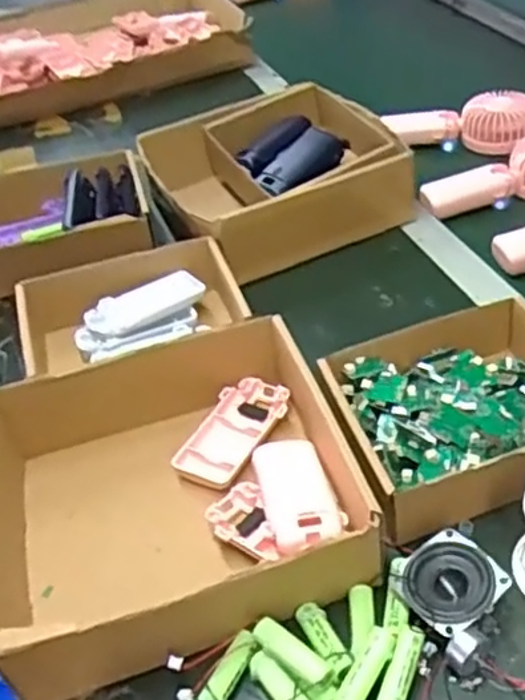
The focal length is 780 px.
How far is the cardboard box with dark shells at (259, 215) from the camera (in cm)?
78.0
